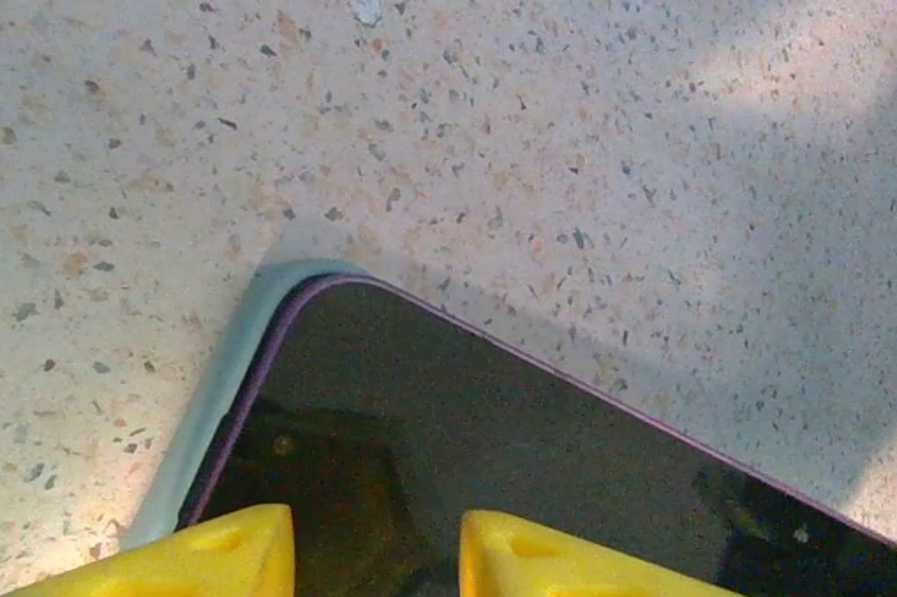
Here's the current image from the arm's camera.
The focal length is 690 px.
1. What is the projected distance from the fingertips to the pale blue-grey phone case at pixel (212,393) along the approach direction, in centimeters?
2.2 centimeters ahead.
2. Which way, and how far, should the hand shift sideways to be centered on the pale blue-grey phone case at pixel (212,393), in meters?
0.026 meters left, roughly.
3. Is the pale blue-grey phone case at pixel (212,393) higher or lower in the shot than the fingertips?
The pale blue-grey phone case at pixel (212,393) is higher in the shot.
